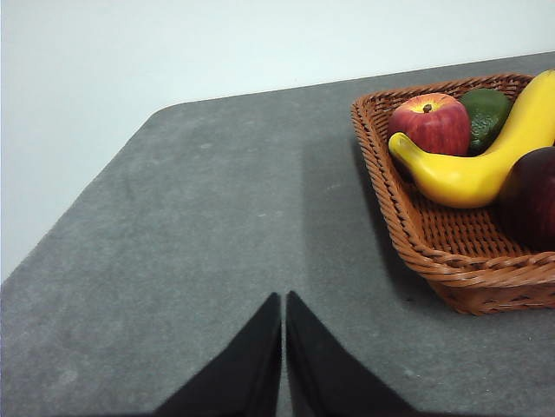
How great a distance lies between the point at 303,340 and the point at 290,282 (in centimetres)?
20.5

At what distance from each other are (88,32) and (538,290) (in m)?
0.72

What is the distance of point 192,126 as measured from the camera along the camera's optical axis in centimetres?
62.2

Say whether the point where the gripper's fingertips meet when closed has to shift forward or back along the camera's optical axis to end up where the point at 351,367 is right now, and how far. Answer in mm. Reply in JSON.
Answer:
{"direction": "back", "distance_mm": 43}

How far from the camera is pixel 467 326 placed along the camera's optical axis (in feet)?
0.79

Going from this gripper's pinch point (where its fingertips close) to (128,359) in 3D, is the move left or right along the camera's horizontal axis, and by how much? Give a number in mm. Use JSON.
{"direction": "left", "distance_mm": 102}

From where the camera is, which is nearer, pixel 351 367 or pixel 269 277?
pixel 351 367

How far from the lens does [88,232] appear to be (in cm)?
39.3

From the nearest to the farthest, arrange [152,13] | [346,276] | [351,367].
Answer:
[351,367], [346,276], [152,13]

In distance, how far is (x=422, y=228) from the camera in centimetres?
30.4

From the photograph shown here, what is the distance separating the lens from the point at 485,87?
0.41 meters

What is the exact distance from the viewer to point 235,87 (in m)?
0.70

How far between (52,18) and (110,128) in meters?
0.19

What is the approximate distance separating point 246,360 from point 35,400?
23.1 cm

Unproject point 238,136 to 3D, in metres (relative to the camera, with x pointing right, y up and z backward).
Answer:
(-0.063, 0.101, -0.550)

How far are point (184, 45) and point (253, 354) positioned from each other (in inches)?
26.50

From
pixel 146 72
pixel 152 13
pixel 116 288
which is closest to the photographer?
pixel 116 288

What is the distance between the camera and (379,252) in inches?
12.10

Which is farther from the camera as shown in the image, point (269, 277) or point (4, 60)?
point (4, 60)

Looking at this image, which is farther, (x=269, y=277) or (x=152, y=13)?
(x=152, y=13)

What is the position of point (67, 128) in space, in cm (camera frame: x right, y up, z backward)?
(-40.7, 15.2, -74.4)

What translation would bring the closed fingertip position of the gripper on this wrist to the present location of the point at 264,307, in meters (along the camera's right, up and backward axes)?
(-0.006, 0.002, 0.013)

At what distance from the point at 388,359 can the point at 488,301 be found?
6.7 centimetres

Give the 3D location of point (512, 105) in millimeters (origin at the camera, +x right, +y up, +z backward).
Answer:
(206, 93, -357)

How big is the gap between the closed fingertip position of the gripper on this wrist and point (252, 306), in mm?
164

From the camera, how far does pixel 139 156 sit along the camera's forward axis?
542 mm

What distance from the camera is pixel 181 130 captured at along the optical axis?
0.61 metres
